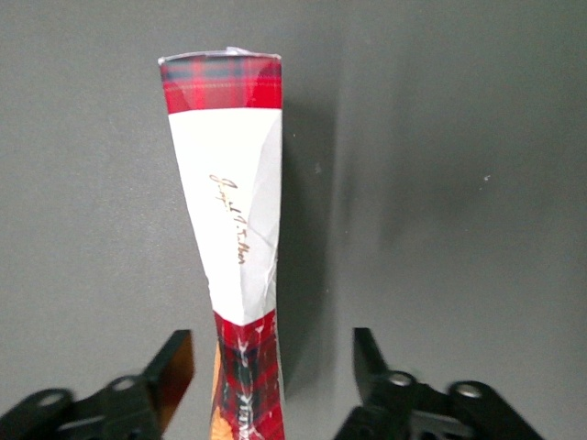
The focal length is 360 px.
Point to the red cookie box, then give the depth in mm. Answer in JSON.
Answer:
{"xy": [234, 238], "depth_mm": 124}

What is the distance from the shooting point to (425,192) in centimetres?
24.2

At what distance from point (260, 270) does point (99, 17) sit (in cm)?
18.8

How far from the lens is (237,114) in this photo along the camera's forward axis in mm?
117

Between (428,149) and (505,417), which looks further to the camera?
(428,149)

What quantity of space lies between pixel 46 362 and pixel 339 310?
207mm

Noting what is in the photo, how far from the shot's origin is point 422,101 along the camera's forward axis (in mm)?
230

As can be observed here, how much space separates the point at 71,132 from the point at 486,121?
10.48 inches

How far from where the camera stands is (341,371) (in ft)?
0.865

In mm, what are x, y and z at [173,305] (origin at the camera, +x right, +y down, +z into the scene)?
(-84, 56, 244)

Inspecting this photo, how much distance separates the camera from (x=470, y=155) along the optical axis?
9.44 inches

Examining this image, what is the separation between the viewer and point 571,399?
0.286 m

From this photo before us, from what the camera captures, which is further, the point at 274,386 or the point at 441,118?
the point at 441,118

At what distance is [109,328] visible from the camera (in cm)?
24.3

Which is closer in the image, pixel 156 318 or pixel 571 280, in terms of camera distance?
pixel 156 318

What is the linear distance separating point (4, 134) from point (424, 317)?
301mm

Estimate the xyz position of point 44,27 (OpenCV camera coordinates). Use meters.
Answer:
(-0.145, -0.114, 0.205)

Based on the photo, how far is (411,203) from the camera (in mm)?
243
